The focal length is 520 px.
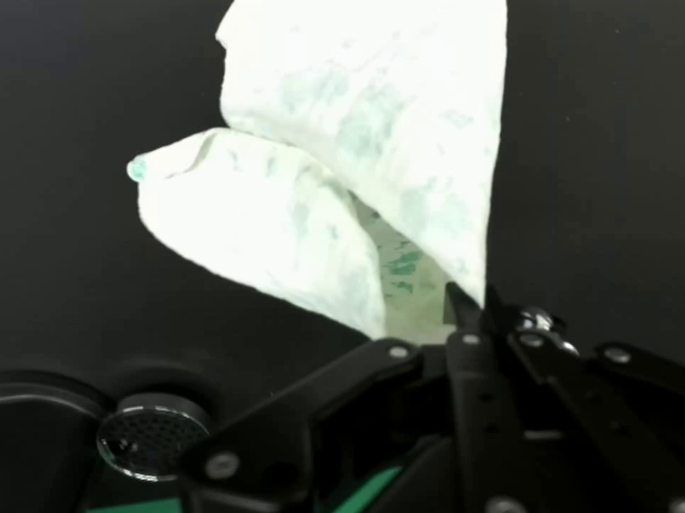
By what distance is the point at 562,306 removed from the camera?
0.421 meters

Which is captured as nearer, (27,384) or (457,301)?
(457,301)

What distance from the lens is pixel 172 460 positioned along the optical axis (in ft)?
1.469

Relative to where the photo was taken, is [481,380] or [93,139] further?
[93,139]

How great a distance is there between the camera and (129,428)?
42.2 centimetres

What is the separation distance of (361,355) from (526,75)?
0.872 feet

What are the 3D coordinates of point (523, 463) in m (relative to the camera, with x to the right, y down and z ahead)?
(0.027, 0.031, 0.077)

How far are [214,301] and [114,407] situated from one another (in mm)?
137

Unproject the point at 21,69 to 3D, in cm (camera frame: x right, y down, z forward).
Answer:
(-17.7, -10.3, 30.2)

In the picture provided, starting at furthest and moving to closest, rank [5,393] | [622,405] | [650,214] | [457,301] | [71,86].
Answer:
[5,393] → [650,214] → [71,86] → [457,301] → [622,405]

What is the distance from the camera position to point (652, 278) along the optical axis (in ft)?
1.348

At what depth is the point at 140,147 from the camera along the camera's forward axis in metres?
0.331

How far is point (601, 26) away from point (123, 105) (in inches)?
11.33

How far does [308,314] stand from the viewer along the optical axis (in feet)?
1.339

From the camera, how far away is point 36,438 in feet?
1.362

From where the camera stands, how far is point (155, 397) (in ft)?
1.369

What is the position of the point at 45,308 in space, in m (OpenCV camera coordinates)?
(-0.213, 0.037, 0.392)

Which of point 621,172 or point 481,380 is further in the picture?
point 621,172

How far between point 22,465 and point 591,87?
47.8 cm

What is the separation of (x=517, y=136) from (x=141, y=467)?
39.7 centimetres

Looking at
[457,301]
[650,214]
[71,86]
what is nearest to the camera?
[457,301]

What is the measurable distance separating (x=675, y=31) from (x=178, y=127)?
30.8 cm

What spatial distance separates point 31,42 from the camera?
295 millimetres
